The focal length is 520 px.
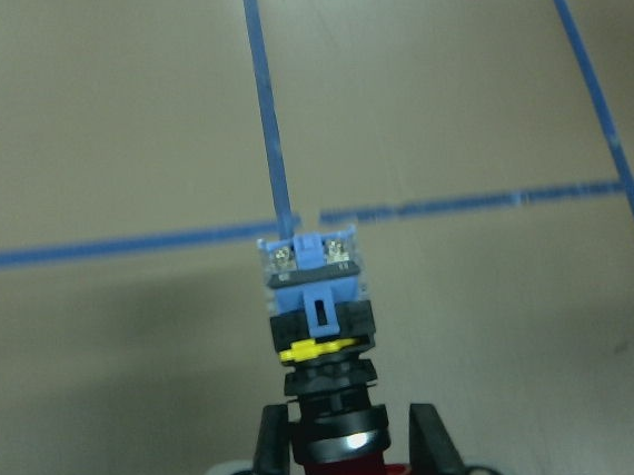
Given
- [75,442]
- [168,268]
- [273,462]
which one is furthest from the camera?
[168,268]

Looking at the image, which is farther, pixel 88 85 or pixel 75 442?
pixel 88 85

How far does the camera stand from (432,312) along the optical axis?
1.026 feet

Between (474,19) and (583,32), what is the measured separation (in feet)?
0.284

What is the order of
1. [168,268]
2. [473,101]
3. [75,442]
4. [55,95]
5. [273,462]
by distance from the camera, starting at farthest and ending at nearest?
[473,101] > [55,95] > [168,268] > [75,442] > [273,462]

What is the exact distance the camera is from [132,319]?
292 millimetres

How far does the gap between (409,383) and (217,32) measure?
10.62 inches

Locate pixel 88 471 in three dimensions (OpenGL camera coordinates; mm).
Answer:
(-119, -122, -263)

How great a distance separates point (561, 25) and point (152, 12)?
306 millimetres

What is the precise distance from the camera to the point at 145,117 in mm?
338

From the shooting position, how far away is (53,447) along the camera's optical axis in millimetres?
265

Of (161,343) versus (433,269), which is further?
(433,269)

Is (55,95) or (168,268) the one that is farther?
(55,95)

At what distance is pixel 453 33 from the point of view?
1.278 ft

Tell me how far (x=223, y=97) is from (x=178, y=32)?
0.061m

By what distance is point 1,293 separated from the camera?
0.289 m

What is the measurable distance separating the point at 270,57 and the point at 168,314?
19.2 centimetres

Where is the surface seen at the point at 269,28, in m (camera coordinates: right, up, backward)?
(-0.034, 0.150, -0.373)

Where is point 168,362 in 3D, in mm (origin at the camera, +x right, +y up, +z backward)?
(-83, -70, -286)

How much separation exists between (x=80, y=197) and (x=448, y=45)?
10.94 inches

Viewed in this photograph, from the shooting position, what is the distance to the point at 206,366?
0.287 m

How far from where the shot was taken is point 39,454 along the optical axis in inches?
10.35

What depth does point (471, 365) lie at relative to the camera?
30.4 centimetres
